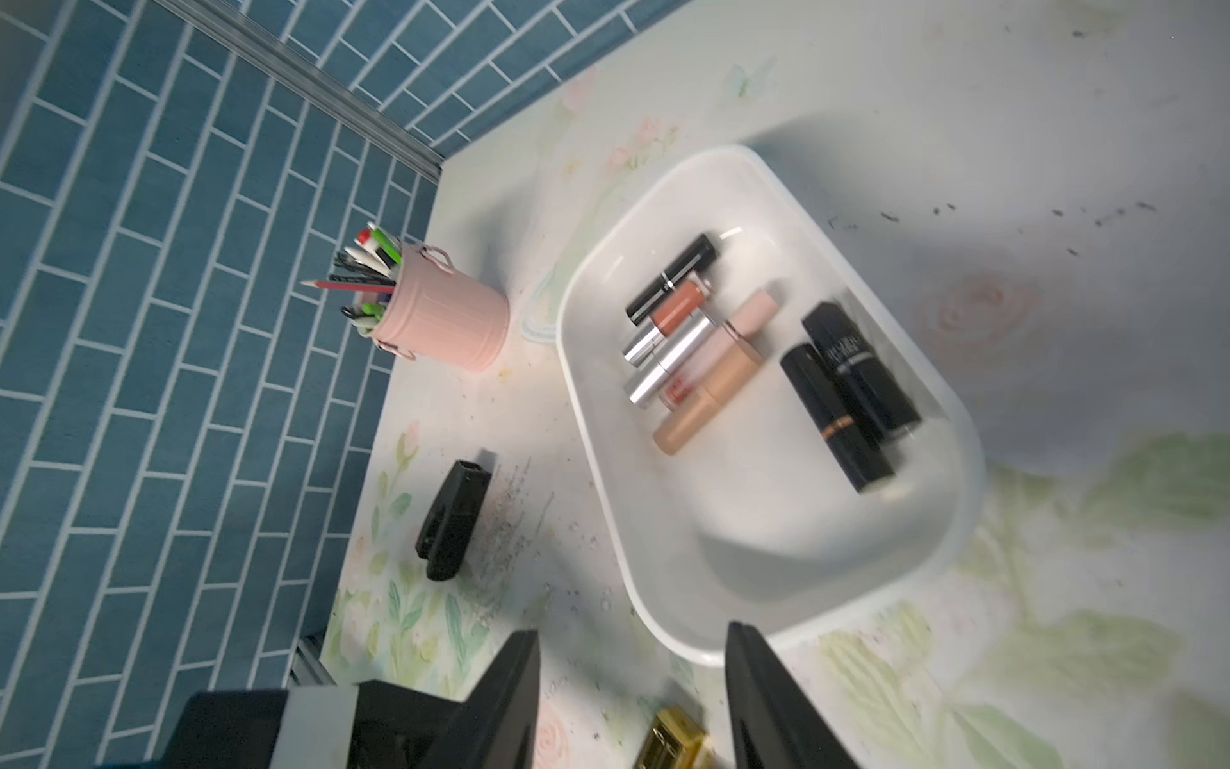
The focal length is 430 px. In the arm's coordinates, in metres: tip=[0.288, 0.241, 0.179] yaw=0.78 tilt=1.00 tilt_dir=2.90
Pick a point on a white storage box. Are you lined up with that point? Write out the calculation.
White storage box: pixel (767, 533)
Where the gripper would land if lowered vertically: (834, 601)
Error right in the image ≈ -0.031 m
Error up in the image ≈ 0.031 m
Image right, in the arm's axes = (cos(yaw), sin(yaw)) = (cos(0.78), sin(0.78)) = (0.711, 0.703)
Image up, in the arm's axes = (-sin(yaw), cos(yaw)) = (-0.703, 0.711)
Move = error right * image right + error up * image up = -0.031 * (0.711, 0.703) + 0.031 * (-0.703, 0.711) = (-0.044, 0.000) m
New position = tip + move = (0.288, 0.241) + (-0.044, 0.000) = (0.244, 0.241) m
Distance to move = sqrt((-0.044)^2 + 0.000^2) = 0.044 m
Lined up (within 0.02 m)? 0.044 >= 0.02, so no
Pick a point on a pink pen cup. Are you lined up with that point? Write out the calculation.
Pink pen cup: pixel (446, 318)
Where the gripper would land if lowered vertically: (834, 601)
Error right in the image ≈ -0.306 m
Error up in the image ≈ 0.224 m
Image right, in the arm's axes = (cos(yaw), sin(yaw)) = (cos(0.78), sin(0.78)) = (0.711, 0.703)
Image up, in the arm's axes = (-sin(yaw), cos(yaw)) = (-0.703, 0.711)
Move = error right * image right + error up * image up = -0.306 * (0.711, 0.703) + 0.224 * (-0.703, 0.711) = (-0.375, -0.056) m
New position = tip + move = (0.288, 0.241) + (-0.375, -0.056) = (-0.087, 0.185) m
Distance to move = sqrt((-0.375)^2 + (-0.056)^2) = 0.379 m
Lined up (within 0.02 m)? 0.379 >= 0.02, so no
